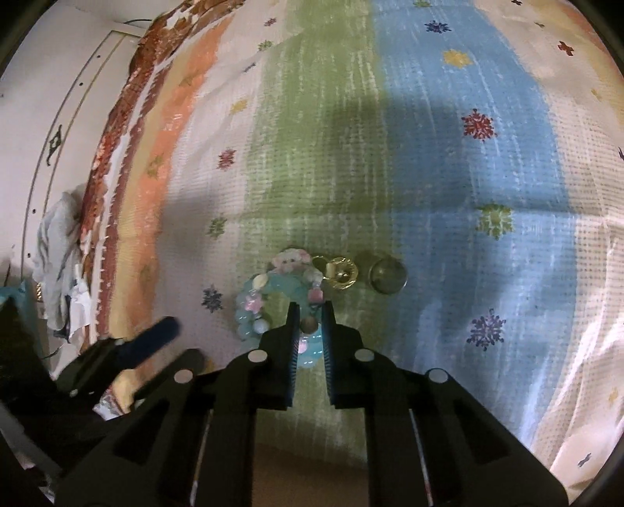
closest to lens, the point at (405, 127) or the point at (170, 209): the point at (405, 127)
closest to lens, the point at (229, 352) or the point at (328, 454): the point at (328, 454)
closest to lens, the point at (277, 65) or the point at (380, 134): the point at (380, 134)
